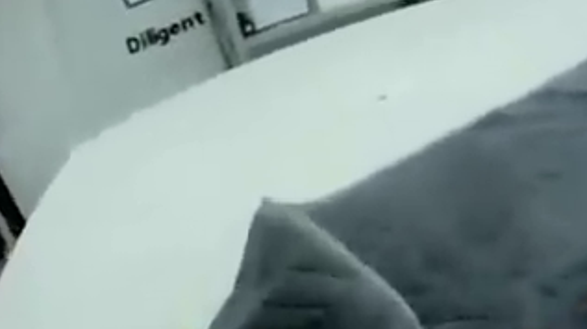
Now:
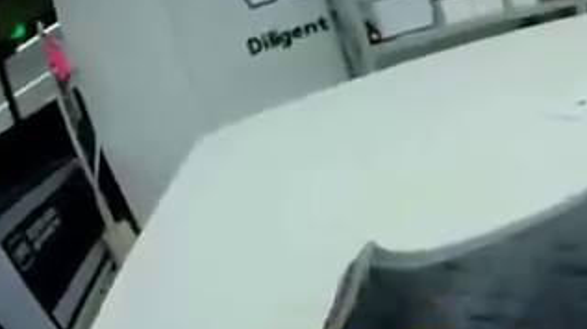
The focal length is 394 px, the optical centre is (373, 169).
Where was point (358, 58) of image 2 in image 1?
[232, 50]
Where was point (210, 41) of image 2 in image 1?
[90, 43]
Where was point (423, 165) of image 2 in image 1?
[221, 170]
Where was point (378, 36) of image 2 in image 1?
[252, 27]
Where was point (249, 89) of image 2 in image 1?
[129, 89]
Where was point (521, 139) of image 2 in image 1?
[310, 138]
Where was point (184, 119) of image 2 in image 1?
[69, 125]
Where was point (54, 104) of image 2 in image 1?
out of view
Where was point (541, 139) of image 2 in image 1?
[327, 137]
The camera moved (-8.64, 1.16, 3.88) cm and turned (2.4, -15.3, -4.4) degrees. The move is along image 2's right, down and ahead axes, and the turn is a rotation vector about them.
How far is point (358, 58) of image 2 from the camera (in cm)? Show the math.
Match in image 1: (232, 50)
Lens distortion: too large to triangulate
Depth ≈ 229.3 cm
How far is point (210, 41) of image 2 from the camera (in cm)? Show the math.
Match in image 1: (90, 43)
Lens distortion: too large to triangulate
Depth ≈ 218.9 cm
